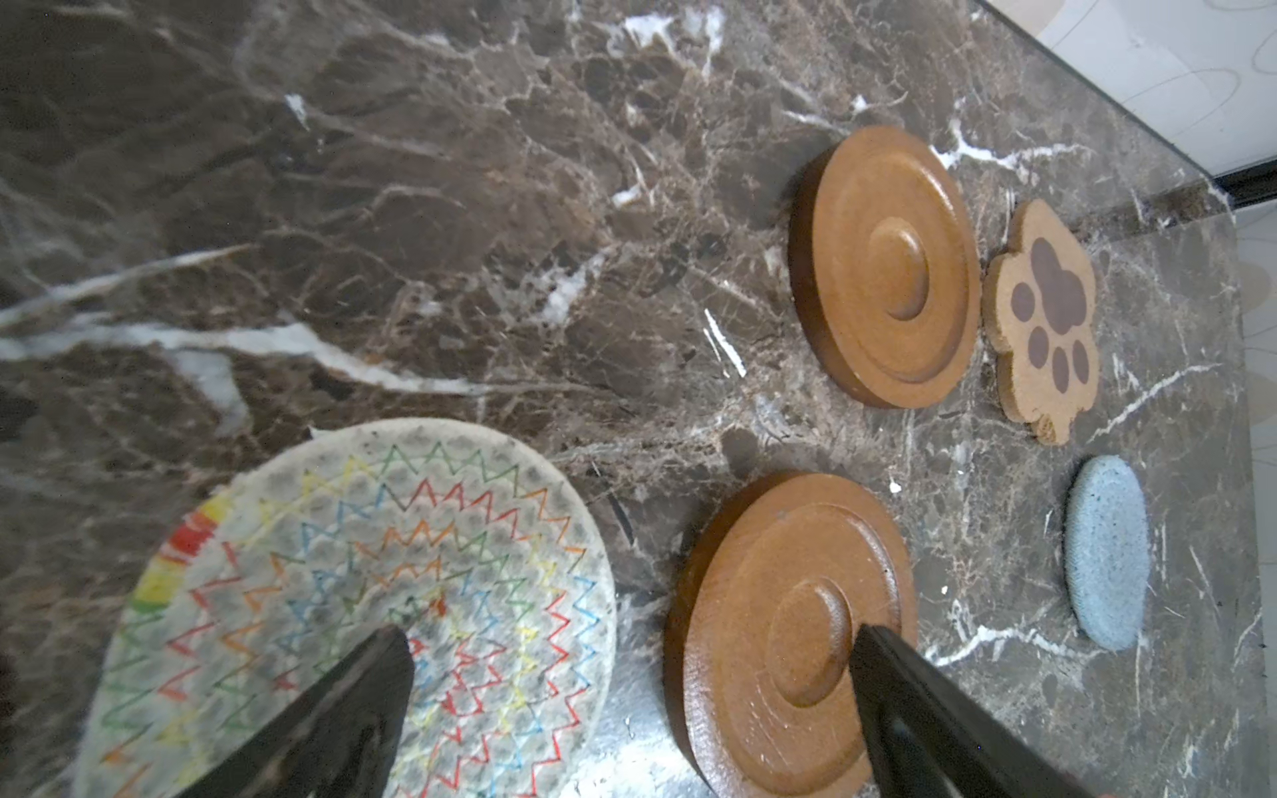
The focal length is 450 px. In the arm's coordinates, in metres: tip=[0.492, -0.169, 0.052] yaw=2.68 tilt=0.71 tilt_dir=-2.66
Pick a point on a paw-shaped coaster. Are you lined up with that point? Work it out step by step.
Paw-shaped coaster: at (1039, 284)
Going straight down, the gripper lands at: (579, 612)
Offset right in the image ≈ 0.266 m
Offset up in the image ≈ 0.122 m
Image right, in the arm's axes = (cos(yaw), sin(yaw)) = (cos(2.68), sin(2.68)) = (-0.895, 0.445)
Image up, in the arm's axes = (-sin(yaw), cos(yaw)) = (-0.445, -0.895)
Move = offset right × image right + offset up × image up = 0.266 × (-0.895, 0.445) + 0.122 × (-0.445, -0.895) = (-0.292, 0.009) m
New position = tip + move = (0.492, -0.169) + (-0.292, 0.009) = (0.200, -0.160) m
Length of the move = √((-0.292)² + 0.009²) = 0.292 m
Lined up (within 0.02 m)? 0.292 ≥ 0.02, so no
